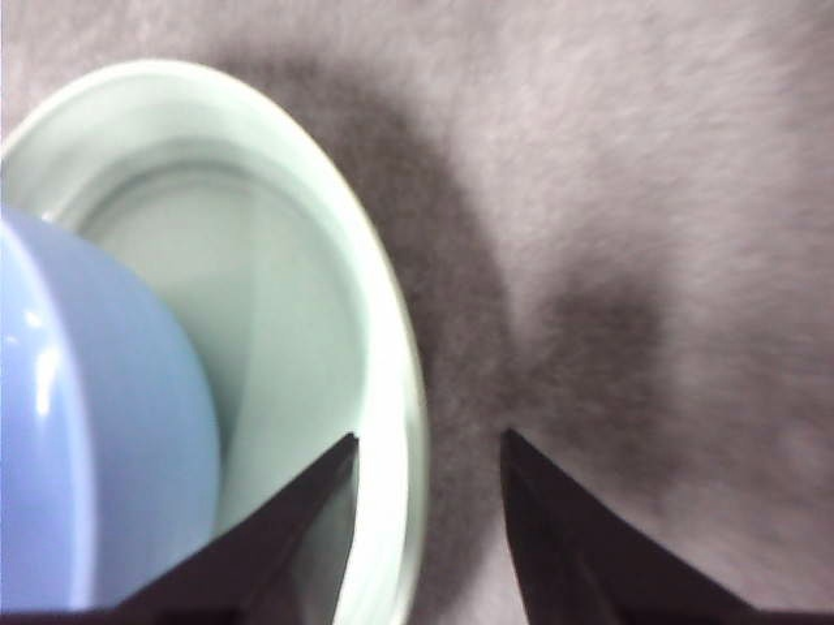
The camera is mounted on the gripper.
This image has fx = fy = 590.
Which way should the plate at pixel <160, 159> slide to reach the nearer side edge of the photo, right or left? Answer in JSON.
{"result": "left"}
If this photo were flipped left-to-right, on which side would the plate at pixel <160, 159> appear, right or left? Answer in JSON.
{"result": "right"}
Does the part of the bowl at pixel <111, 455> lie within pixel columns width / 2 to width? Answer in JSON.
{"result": "no"}
